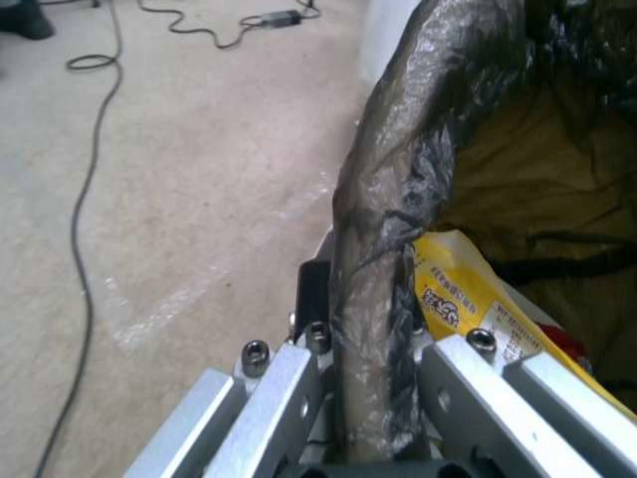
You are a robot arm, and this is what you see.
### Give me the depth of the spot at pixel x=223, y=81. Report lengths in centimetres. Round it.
100 centimetres

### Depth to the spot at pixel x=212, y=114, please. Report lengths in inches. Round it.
35 inches

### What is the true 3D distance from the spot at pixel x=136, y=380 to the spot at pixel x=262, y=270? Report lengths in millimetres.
237 millimetres

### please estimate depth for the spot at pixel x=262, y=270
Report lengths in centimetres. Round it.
61 centimetres

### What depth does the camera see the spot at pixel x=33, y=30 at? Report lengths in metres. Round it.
1.04 metres

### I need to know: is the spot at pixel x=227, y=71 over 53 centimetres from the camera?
Yes

